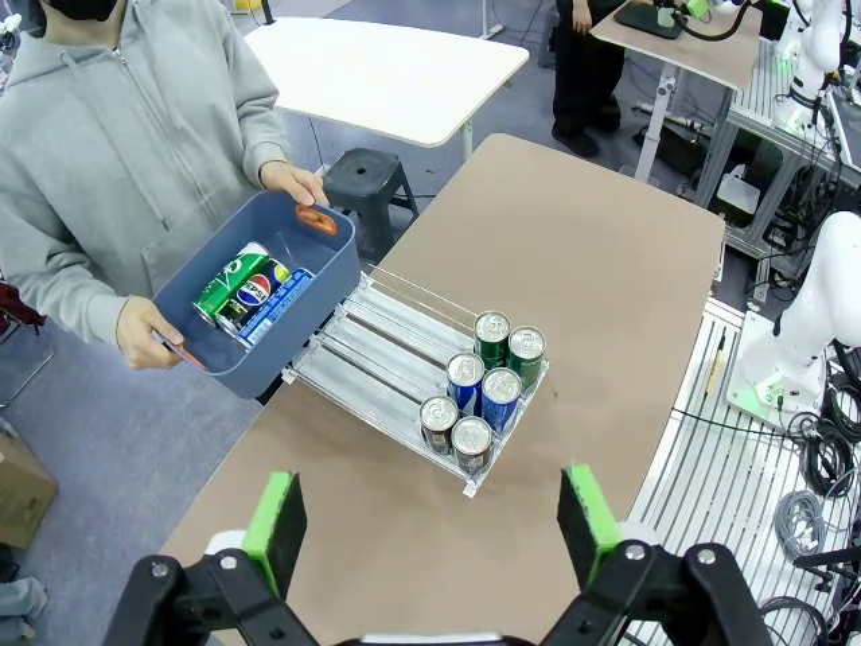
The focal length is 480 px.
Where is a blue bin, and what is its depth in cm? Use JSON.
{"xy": [312, 238], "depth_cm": 76.7}
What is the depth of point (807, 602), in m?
0.61
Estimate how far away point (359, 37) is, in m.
1.50
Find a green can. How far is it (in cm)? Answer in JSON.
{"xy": [252, 256], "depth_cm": 71.7}
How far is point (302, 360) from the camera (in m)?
0.82
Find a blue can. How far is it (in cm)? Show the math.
Location: (501, 386)
Edge pixels: (482, 402), (518, 402)
Size in the image = 518 - 482 = 36 px
Physical size: about 4.8 cm
Depth = focal length * physical size / size in the image = 480 * 4.8 / 36 = 64.0 cm
